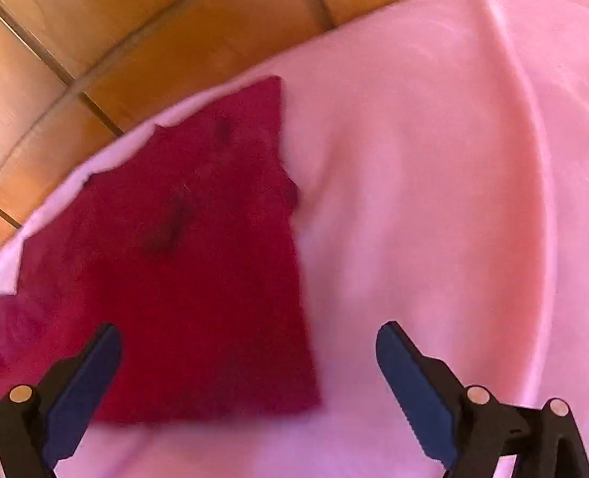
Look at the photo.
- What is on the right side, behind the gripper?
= Pink fabric
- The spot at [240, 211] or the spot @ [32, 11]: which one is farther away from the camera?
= spot @ [32, 11]
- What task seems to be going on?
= The gripper seems to be handling or folding a dark red cloth.
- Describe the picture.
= A gripper with two dark fingers is above a dark red cloth lying on pink fabric, with an orange-brown panelled surface at the top left.
